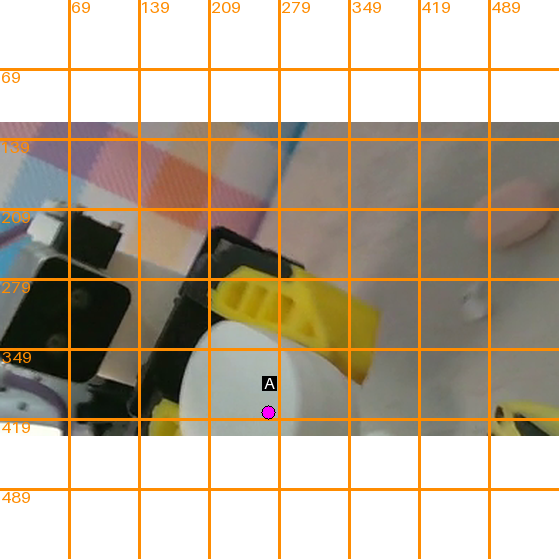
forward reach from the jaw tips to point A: 31 millimeters.
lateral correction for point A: Right.
